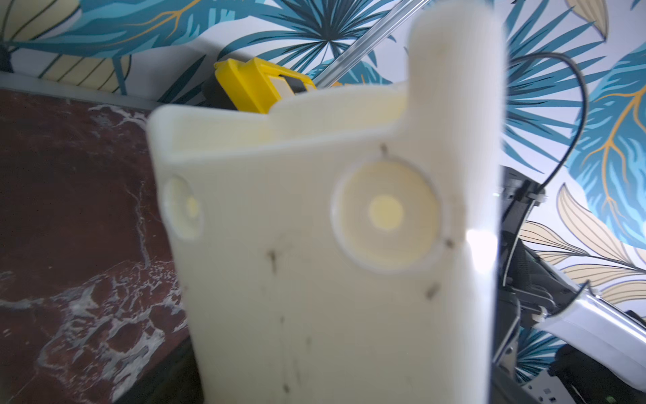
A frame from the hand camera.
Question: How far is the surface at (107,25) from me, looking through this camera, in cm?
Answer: 26 centimeters

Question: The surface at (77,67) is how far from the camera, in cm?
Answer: 28 centimeters

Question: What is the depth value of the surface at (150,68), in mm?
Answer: 337 millimeters

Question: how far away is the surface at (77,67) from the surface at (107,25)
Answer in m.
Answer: 0.07 meters

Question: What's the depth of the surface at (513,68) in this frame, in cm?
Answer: 54 centimeters

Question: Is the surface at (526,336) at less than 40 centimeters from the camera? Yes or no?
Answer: No

